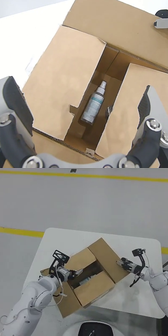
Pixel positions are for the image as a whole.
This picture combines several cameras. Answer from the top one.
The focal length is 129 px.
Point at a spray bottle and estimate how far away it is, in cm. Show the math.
Location: (93, 104)
Edge pixels: (86, 122), (105, 81)
Span in pixels = sqrt((105 - 86)^2 + (122 - 81)^2) = 45 px
True span ≈ 13.5 cm
Distance = focal length * true span / span in pixels = 129 * 13.5 / 45 = 38.7 cm
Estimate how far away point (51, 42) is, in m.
0.289
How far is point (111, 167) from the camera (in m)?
0.059
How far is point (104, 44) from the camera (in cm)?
29.2
